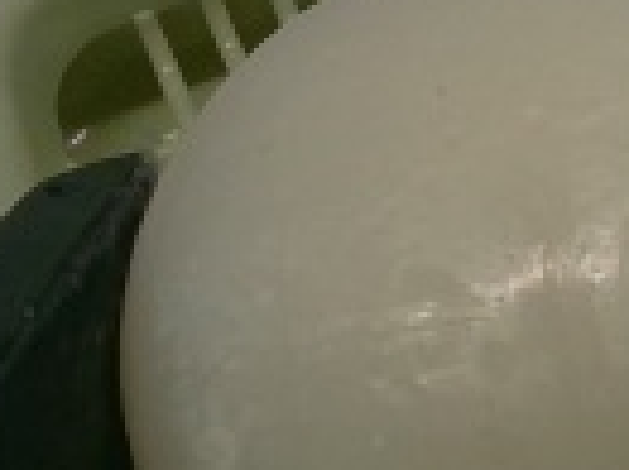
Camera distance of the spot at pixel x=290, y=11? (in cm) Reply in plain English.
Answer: Approximately 13.9 centimetres.
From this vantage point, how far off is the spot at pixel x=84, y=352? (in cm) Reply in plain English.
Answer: I'd estimate 7.9 centimetres.
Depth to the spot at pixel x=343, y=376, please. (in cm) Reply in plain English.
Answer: Around 7.0 centimetres.
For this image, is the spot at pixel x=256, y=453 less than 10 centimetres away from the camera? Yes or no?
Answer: Yes.
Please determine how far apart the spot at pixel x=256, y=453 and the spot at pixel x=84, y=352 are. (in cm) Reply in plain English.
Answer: Close to 1.6 centimetres.
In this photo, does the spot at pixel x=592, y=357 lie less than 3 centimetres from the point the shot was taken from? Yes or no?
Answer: No.
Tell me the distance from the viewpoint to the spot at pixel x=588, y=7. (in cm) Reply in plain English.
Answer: 7.8 centimetres from the camera.
